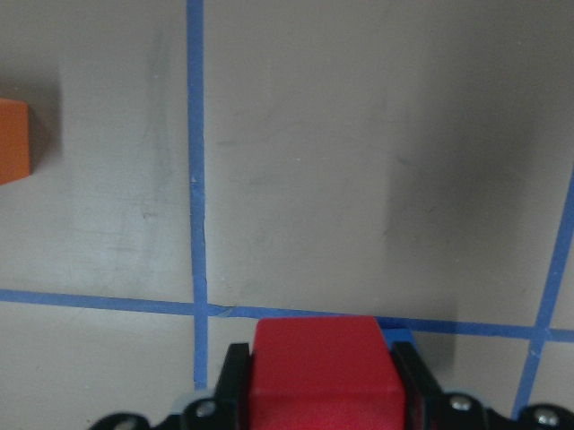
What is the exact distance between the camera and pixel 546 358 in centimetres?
29.0

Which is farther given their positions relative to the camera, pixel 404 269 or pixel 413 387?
pixel 404 269

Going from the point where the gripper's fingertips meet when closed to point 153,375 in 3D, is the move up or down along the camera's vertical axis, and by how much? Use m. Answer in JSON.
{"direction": "down", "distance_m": 0.065}

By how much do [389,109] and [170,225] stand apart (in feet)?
0.522

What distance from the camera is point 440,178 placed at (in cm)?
25.9

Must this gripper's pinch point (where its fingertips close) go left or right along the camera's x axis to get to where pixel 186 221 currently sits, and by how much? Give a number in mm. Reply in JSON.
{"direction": "left", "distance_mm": 80}

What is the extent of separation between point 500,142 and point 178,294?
0.761 ft

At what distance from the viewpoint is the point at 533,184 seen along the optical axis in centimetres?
25.6

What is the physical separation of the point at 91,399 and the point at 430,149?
313mm

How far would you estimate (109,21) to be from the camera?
24.6 cm

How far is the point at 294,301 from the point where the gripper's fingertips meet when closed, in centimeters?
13.1

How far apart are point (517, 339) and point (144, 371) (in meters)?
0.270

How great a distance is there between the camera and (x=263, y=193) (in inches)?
10.62

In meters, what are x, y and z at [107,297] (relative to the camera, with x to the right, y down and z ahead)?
(-0.131, 0.060, 0.300)

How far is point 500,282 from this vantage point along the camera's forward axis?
0.906ft

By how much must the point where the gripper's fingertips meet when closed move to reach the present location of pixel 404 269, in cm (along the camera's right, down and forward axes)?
(6.6, -2.2, 11.8)

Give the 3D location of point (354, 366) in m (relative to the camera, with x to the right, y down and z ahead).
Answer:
(0.021, 0.049, 0.136)

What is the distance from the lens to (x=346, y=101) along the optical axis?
0.250 m

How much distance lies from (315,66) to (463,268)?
0.161m

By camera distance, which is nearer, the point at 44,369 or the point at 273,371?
the point at 273,371

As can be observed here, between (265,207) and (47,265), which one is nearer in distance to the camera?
(265,207)

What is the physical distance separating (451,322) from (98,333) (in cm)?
25.5

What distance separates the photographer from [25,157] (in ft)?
0.877

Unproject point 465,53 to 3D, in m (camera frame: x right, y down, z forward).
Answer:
(0.101, -0.093, 0.238)

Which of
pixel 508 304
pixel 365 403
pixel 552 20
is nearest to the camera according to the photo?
pixel 365 403

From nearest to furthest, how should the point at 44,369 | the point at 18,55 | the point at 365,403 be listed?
the point at 365,403 → the point at 18,55 → the point at 44,369

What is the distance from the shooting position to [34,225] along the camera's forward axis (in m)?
0.287
